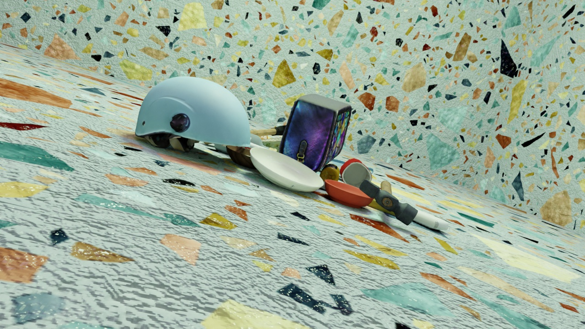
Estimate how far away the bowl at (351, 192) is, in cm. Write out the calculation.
Edges: (324, 185), (371, 201)
Actual span ≈ 11.6 cm
Apparent span = √((371 - 324)² + (201 - 185)²) = 50 px
Focal length ≈ 420 px
Distance from the camera = focal length × actual span / apparent span = 420 × 11.6 / 50 = 97.4 cm
